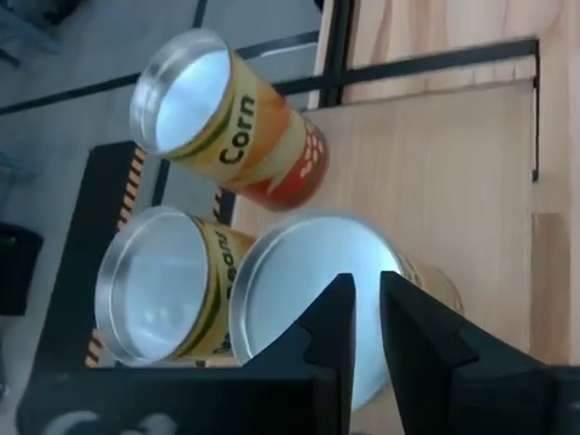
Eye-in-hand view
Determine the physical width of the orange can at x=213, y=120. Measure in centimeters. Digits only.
5.8
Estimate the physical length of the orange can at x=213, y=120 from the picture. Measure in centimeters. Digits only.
11.3
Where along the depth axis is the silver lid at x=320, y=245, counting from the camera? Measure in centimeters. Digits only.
13.1
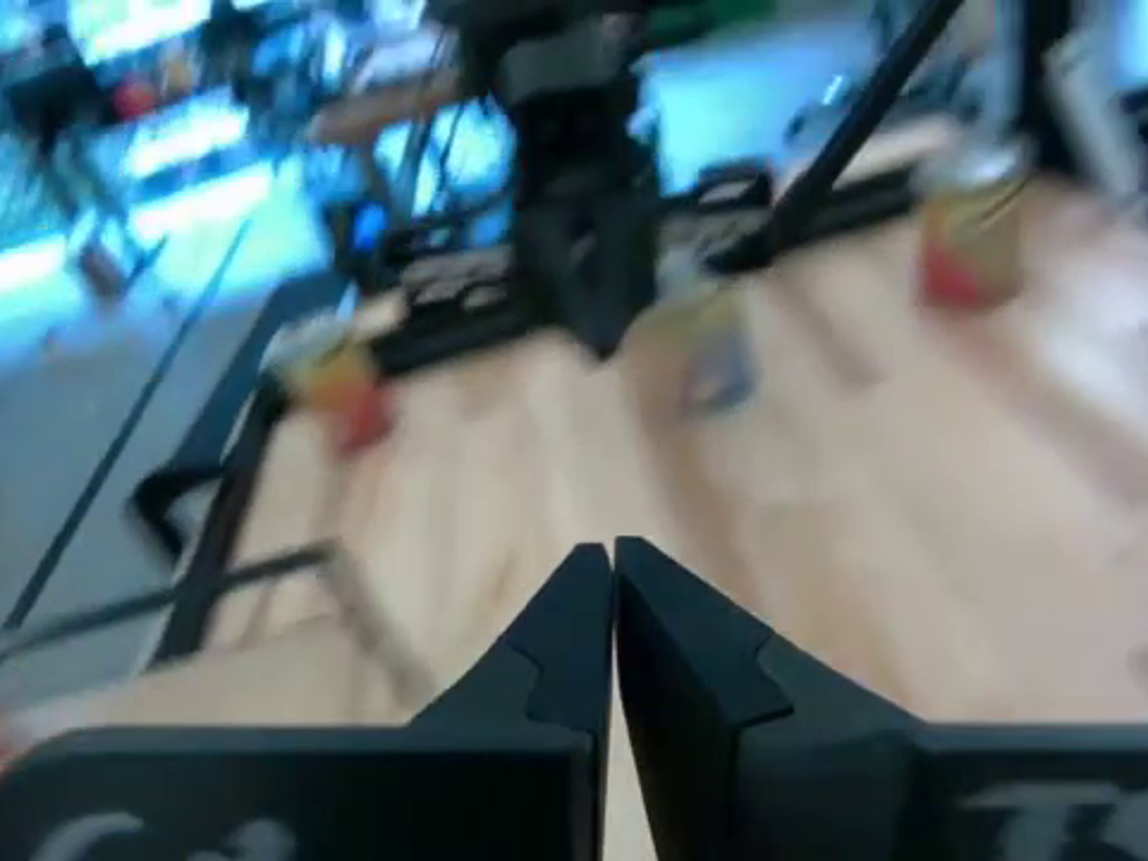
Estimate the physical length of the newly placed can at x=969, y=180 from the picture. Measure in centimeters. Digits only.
11.0
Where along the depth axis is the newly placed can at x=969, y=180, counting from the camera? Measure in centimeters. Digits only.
50.2
